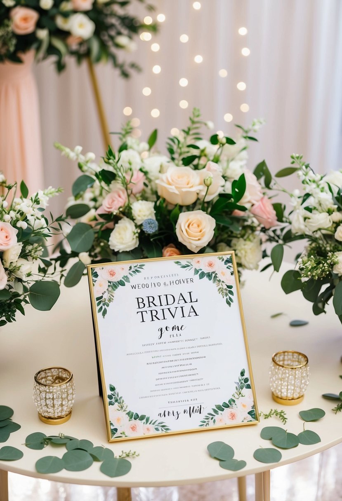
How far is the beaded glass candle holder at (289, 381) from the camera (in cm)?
90.6
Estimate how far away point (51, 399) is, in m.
0.854
